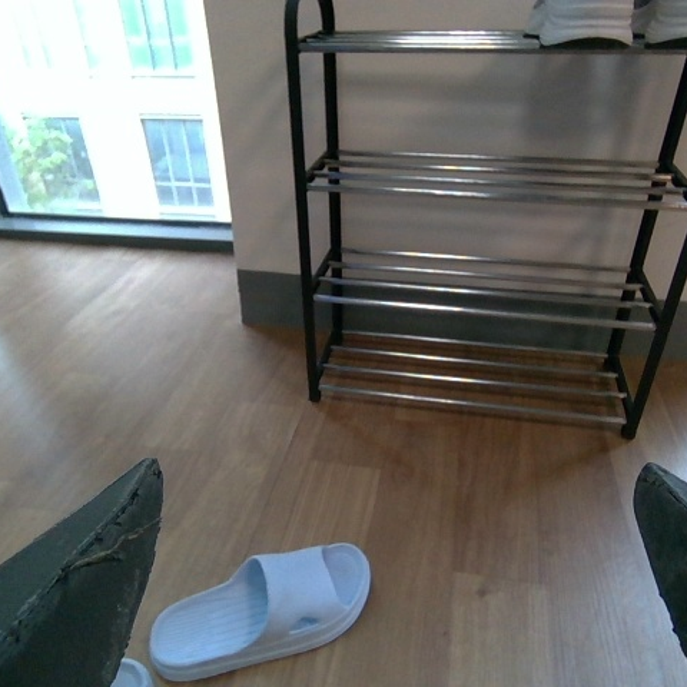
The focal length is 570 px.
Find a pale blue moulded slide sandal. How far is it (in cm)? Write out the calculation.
Location: (286, 604)
Opposite edges: (150, 638), (370, 579)
Span in pixels = √((370 - 150)² + (638 - 579)²) = 228 px
Real span ≈ 24.5 cm
Distance from the camera = focal length × real span / span in pixels = 570 × 24.5 / 228 = 61.2 cm
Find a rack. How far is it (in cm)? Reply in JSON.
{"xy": [560, 382], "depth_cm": 100.5}
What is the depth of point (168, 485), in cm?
80.3
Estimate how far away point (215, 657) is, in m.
0.582
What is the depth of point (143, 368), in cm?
105.0
